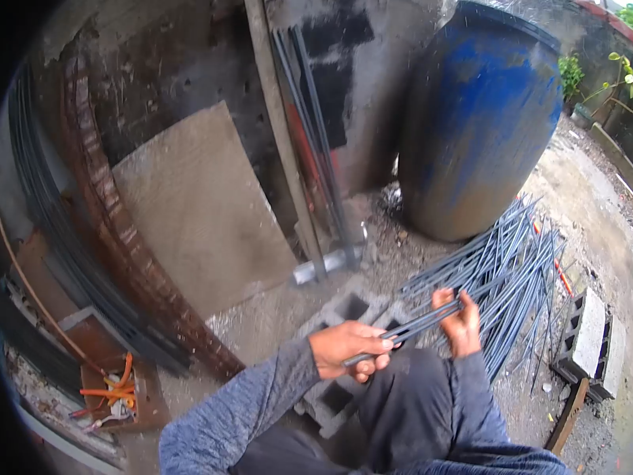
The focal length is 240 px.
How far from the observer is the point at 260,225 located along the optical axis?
2.201 ft

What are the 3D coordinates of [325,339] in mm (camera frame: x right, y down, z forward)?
(9, 132, 296)

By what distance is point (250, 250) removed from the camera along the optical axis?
69.7cm

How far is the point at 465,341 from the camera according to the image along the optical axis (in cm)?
35.7

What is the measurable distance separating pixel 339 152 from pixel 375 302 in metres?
0.515

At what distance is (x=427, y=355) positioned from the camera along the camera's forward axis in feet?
1.131

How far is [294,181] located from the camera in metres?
0.550

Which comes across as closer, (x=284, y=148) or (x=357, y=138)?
(x=284, y=148)

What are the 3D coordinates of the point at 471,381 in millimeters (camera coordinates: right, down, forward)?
(268, 263, 312)

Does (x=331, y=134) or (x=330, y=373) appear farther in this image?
(x=331, y=134)

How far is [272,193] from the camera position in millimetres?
766

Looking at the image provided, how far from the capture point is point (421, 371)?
12.32 inches

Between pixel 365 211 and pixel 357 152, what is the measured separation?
0.263 meters

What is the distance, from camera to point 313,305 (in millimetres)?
798

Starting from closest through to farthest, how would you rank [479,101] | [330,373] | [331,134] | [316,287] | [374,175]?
[330,373] → [479,101] → [331,134] → [316,287] → [374,175]

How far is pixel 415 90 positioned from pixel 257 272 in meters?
0.721

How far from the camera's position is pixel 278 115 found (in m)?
0.432

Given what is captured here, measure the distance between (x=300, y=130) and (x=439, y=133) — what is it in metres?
0.362

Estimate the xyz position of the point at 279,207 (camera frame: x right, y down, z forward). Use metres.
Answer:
(-0.127, -0.102, 0.829)

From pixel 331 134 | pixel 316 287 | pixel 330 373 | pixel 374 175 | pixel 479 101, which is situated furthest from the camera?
pixel 374 175

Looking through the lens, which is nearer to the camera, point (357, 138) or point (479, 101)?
point (479, 101)

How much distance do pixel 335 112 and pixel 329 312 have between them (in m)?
0.576

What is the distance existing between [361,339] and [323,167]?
1.534ft
